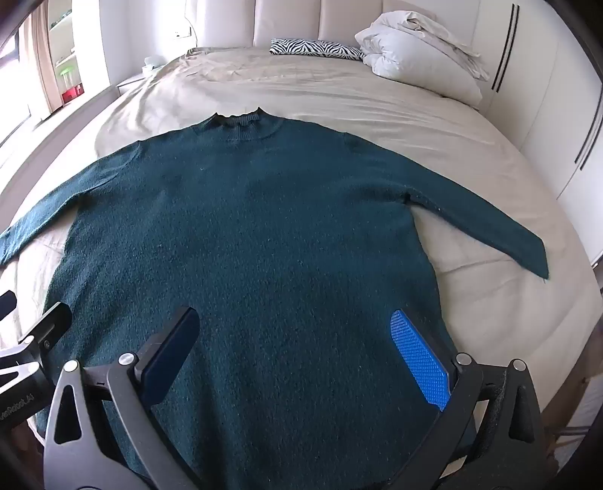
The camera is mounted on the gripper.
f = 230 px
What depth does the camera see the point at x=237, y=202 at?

The point at x=237, y=202 sits about 27.5 cm away.

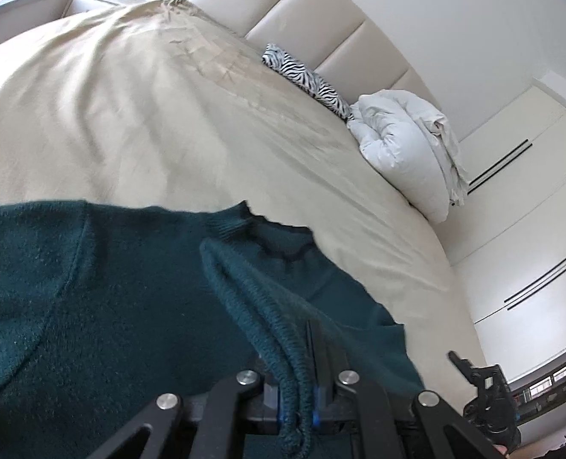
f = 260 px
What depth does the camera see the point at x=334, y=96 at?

The point at x=334, y=96 sits about 129.1 cm away.

